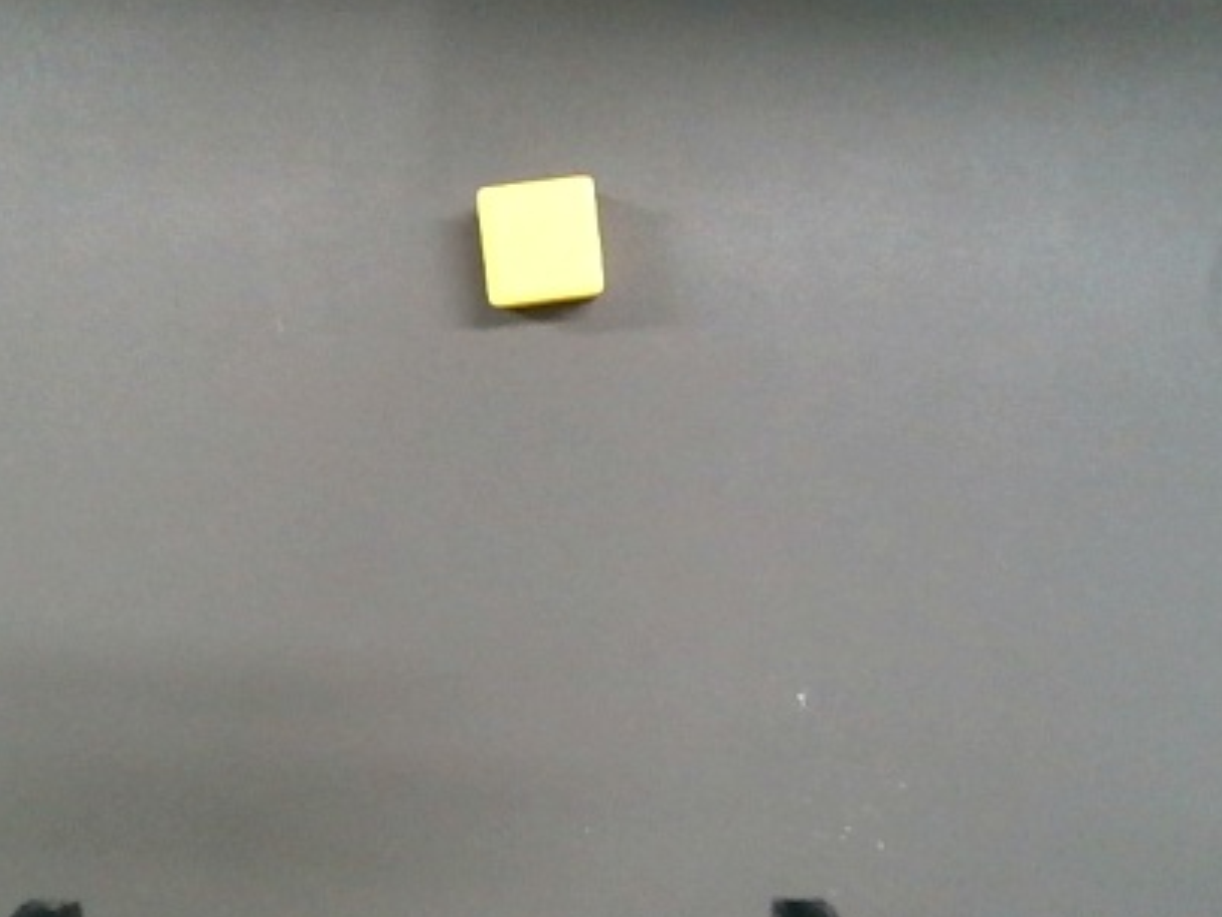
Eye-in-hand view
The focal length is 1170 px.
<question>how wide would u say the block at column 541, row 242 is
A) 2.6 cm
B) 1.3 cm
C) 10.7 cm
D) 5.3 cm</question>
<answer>D</answer>
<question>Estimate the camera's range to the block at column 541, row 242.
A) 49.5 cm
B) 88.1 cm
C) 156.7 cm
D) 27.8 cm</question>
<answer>A</answer>
